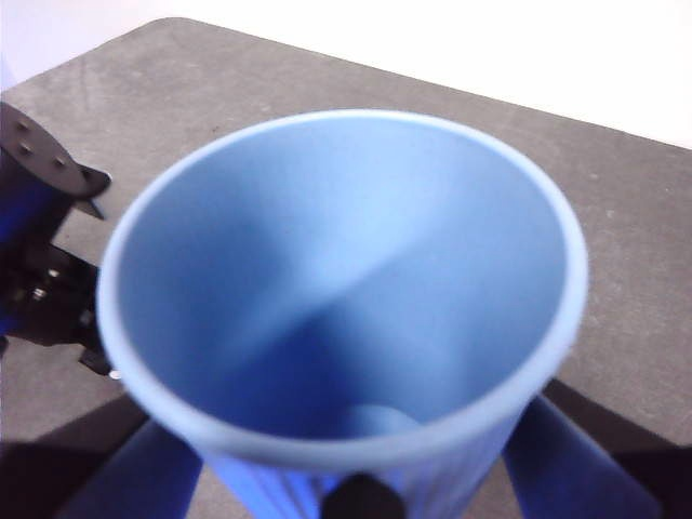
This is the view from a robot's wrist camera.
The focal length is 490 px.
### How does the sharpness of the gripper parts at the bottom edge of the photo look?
The gripper parts at the bottom edge look blurry and out of focus.

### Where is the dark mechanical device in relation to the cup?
The dark mechanical device is next to the cup, on its left side in the view.

### How far from the camera would you say the cup at (346, 304) is?
Depth: 14.0 centimetres.

### Say the depth of the spot at (287, 65).
That's 83.2 centimetres.

### How much distance separates the camera from the spot at (503, 233)?
I'd say 10.1 centimetres.

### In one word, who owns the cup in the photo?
Unknown

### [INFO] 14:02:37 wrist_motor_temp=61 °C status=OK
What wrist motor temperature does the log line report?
61 °C

